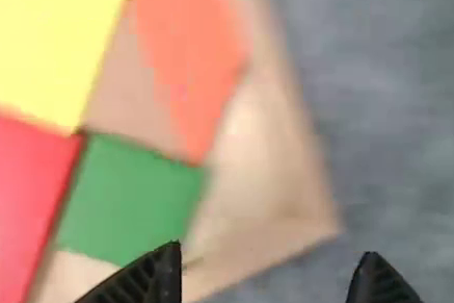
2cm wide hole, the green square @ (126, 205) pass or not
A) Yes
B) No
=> B)
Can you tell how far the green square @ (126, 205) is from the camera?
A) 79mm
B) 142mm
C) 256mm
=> B)
